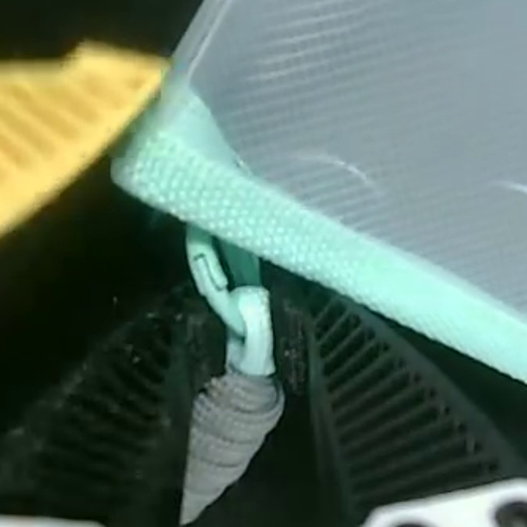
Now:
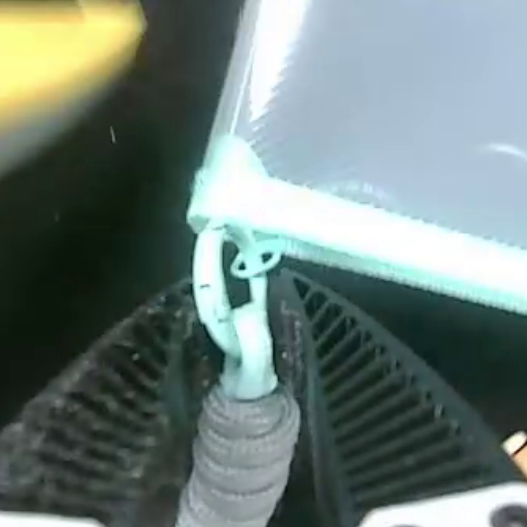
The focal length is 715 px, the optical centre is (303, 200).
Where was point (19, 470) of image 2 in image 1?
on the gripper
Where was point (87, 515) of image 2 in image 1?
on the gripper
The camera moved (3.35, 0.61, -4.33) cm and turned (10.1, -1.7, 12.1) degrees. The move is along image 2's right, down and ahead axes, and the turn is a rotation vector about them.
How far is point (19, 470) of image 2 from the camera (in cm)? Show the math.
Match in image 1: it moves with the camera, so can't triangulate
Depth ≈ 8.3 cm
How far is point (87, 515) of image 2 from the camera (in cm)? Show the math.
Match in image 1: it moves with the camera, so can't triangulate
Depth ≈ 8.0 cm
